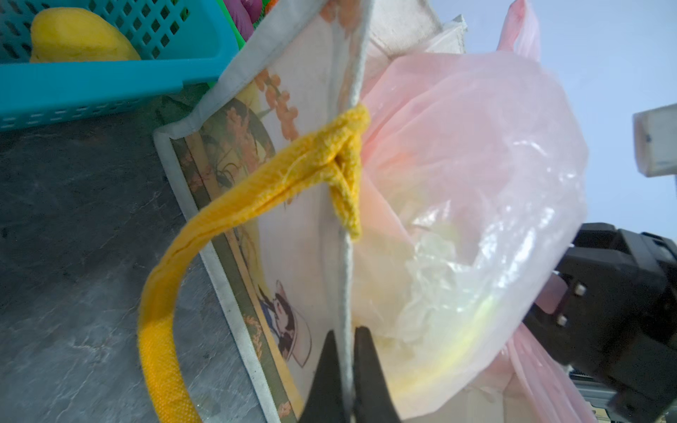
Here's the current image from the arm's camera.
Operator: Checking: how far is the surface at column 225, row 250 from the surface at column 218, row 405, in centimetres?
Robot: Approximately 12.0 cm.
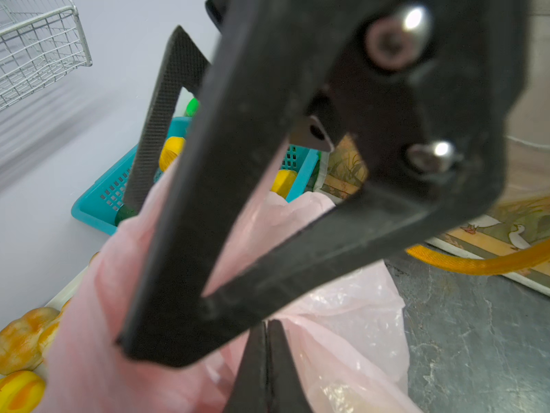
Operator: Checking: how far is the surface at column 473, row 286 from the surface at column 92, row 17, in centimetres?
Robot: Approximately 65.8 cm.
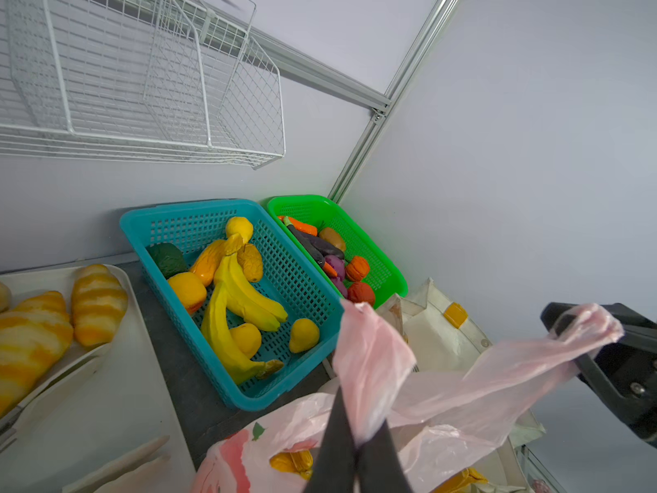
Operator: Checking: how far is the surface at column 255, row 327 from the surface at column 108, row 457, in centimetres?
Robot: Approximately 21.5 cm.
